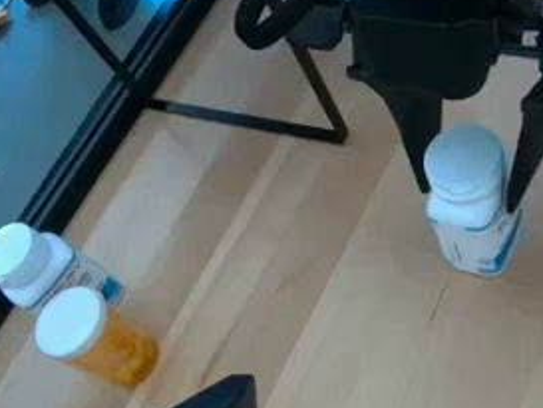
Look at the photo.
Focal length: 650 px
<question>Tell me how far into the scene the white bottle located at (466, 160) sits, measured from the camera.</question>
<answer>320 millimetres.</answer>
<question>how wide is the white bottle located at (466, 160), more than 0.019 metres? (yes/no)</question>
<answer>Yes.</answer>
